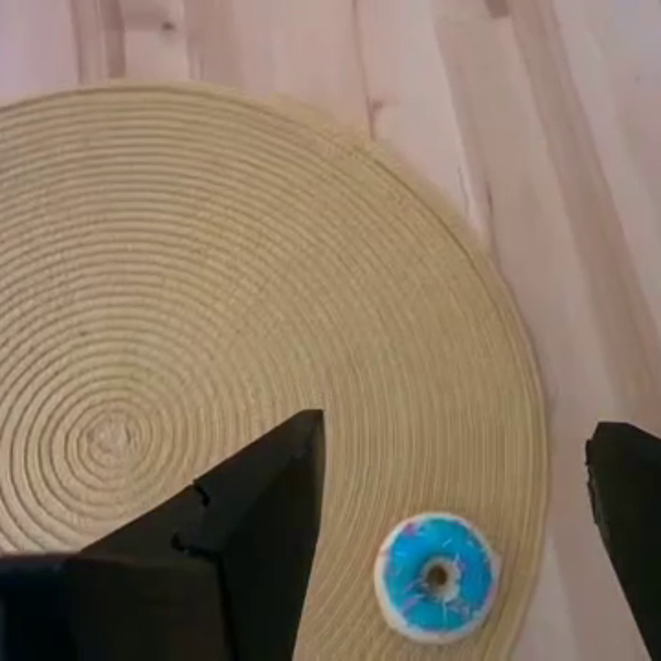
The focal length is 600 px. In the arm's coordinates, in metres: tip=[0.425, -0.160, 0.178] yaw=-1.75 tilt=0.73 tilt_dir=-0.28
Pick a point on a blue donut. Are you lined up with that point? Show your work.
Blue donut: at (434, 573)
Spot straight below the gripper: (401, 513)
Gap right in the image ≈ 0.013 m
Gap up in the image ≈ -0.024 m
Image right, in the arm's axes = (cos(yaw), sin(yaw)) = (cos(-1.75), sin(-1.75)) = (-0.178, -0.984)
Image up, in the arm's axes = (-sin(yaw), cos(yaw)) = (0.984, -0.178)
Move = gap right * image right + gap up * image up = 0.013 * (-0.178, -0.984) + (-0.024) * (0.984, -0.178) = (-0.026, -0.009) m
New position = tip + move = (0.425, -0.160) + (-0.026, -0.009) = (0.399, -0.169) m
Distance to move = sqrt((-0.026)^2 + (-0.009)^2) = 0.028 m
Lined up (within 0.02 m)? 0.028 >= 0.02, so no
